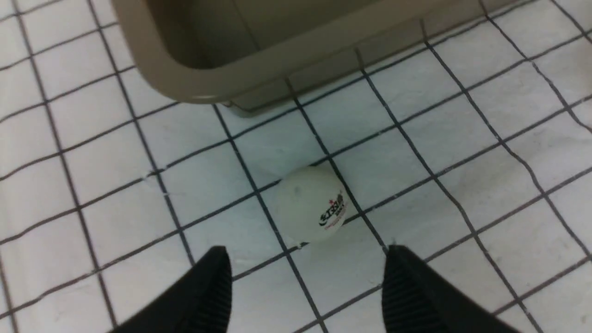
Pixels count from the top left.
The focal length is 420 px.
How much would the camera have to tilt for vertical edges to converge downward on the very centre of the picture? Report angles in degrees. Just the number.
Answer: 25
